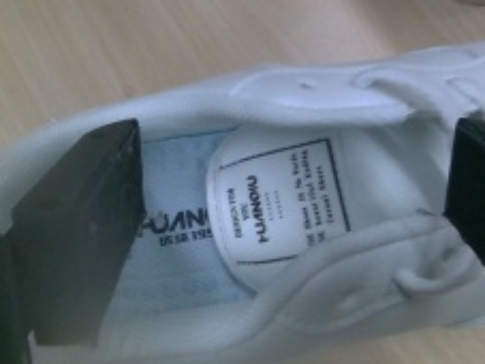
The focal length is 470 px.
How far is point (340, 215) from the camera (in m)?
0.14
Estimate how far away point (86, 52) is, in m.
0.23
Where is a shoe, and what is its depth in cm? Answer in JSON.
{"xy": [302, 281], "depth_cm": 10.9}
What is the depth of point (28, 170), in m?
0.12
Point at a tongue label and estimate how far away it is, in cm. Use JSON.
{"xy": [278, 198], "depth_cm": 14.8}
